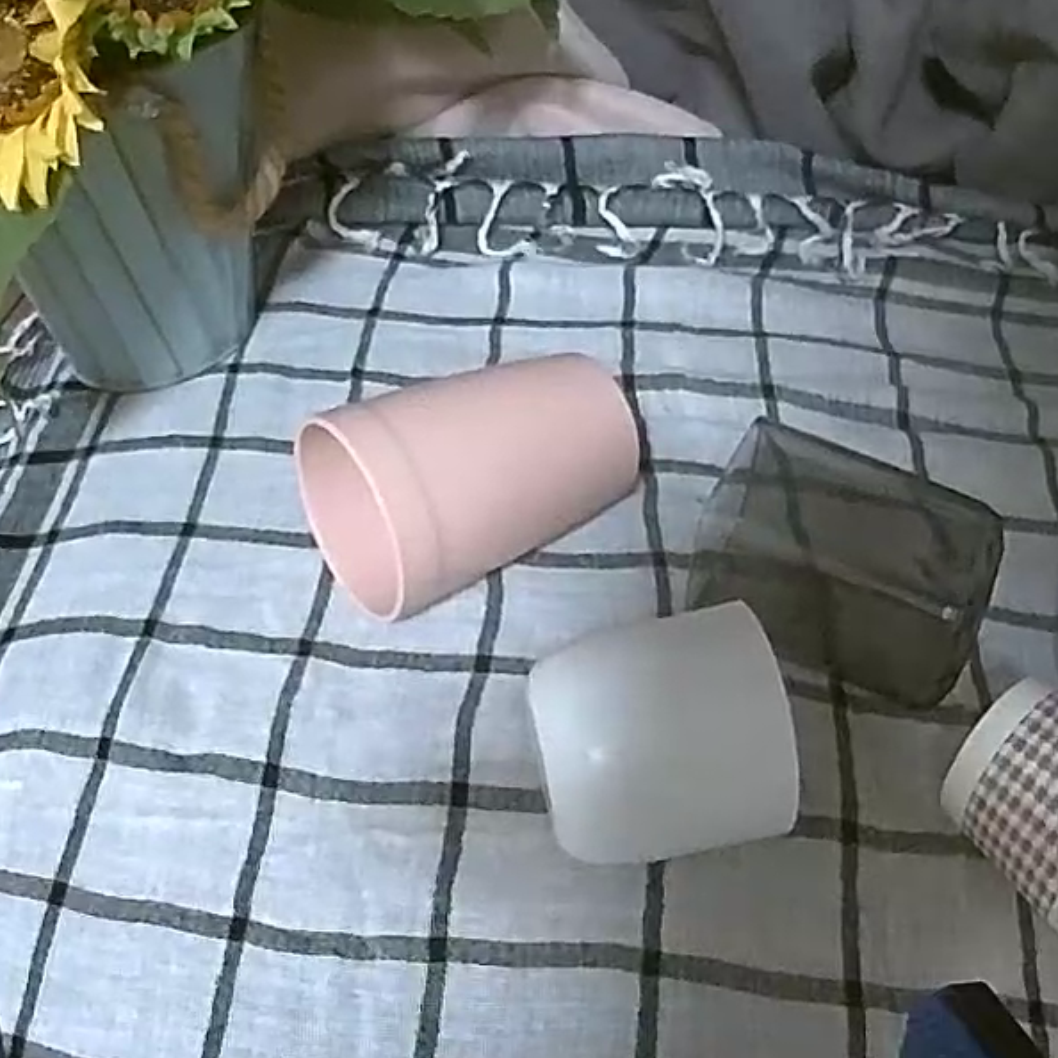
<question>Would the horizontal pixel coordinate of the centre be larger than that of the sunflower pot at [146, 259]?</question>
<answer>Yes</answer>
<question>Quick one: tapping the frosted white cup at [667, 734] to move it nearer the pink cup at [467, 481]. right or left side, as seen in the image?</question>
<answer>Right</answer>
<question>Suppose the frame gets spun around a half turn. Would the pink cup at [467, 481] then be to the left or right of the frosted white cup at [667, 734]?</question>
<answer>Right</answer>
